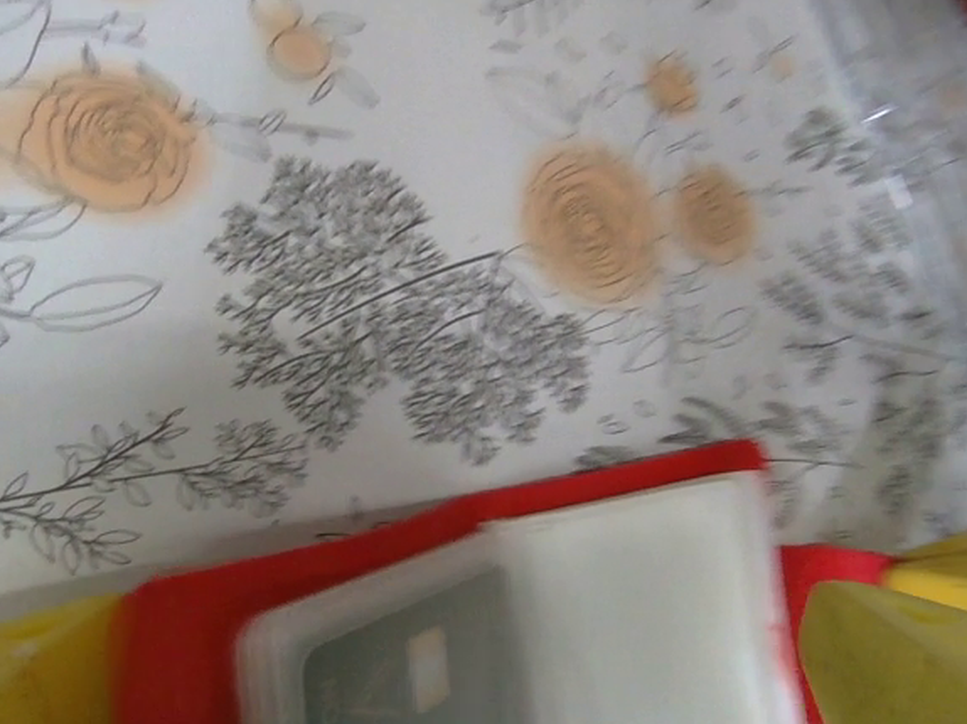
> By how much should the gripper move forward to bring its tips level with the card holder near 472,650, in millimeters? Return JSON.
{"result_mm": 20}
